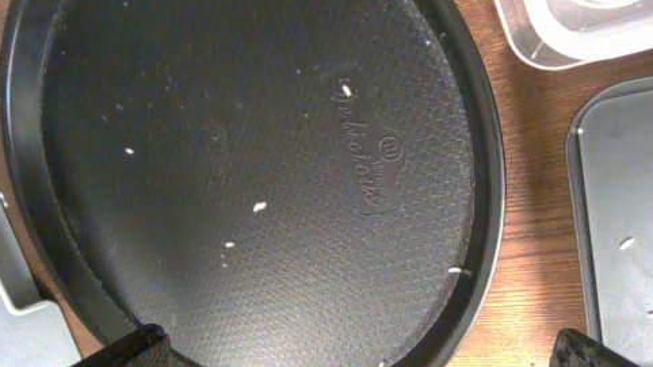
[request] For the spot at pixel column 61, row 0 and the spot at pixel column 603, row 60, how much farther from the camera is the first? [centimetres] Answer in a sentence.
[reply] My estimate is 11.6 centimetres.
[request] As seen in the photo, which lies farther from the camera: the spot at pixel column 233, row 16 or the spot at pixel column 164, row 293? Answer in a sentence.
[reply] The spot at pixel column 164, row 293 is deeper.
[request] Estimate, in the real 3D scene, the distance from the spot at pixel column 603, row 60 to the spot at pixel column 320, row 4. [centimetres] Answer in a sentence.
[reply] They're about 14.5 centimetres apart.
